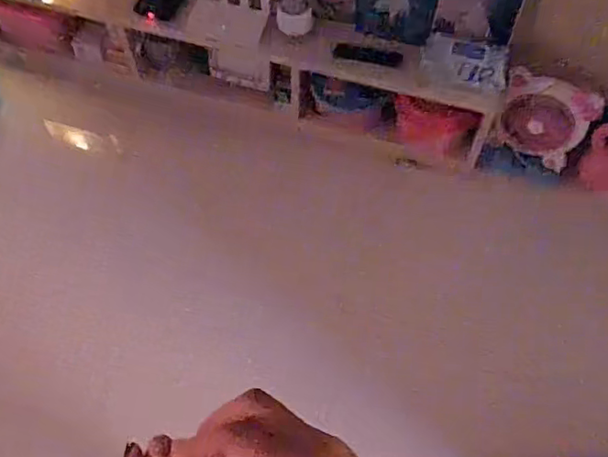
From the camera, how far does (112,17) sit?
1662mm

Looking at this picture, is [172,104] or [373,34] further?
[172,104]

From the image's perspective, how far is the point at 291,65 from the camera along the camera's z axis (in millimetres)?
1539

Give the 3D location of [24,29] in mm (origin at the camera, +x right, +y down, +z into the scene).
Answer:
(-800, -570, 1677)

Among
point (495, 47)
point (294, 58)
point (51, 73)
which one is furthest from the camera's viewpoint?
point (51, 73)

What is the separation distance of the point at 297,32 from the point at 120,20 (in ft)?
1.76

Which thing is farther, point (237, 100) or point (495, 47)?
point (237, 100)

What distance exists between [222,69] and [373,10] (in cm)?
44.7

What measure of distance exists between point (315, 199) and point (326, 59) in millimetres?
374

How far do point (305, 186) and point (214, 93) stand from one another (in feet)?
1.22

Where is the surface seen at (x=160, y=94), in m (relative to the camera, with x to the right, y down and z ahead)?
(-0.409, -0.384, 1.663)

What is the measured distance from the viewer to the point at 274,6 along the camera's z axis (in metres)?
1.49

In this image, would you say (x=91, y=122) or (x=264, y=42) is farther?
(x=91, y=122)

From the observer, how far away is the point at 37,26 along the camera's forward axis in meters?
1.68

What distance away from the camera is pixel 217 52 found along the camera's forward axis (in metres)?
1.57

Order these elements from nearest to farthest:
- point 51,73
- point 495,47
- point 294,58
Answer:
1. point 495,47
2. point 294,58
3. point 51,73

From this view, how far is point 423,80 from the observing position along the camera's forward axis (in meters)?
1.39

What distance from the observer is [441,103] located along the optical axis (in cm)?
138.2

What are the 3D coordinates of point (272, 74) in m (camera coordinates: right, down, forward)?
(-0.084, -0.415, 1.568)

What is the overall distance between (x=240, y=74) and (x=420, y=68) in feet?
1.65

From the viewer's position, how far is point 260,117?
64.02 inches

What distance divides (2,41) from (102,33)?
0.904 feet

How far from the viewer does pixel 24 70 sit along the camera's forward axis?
169.5 centimetres
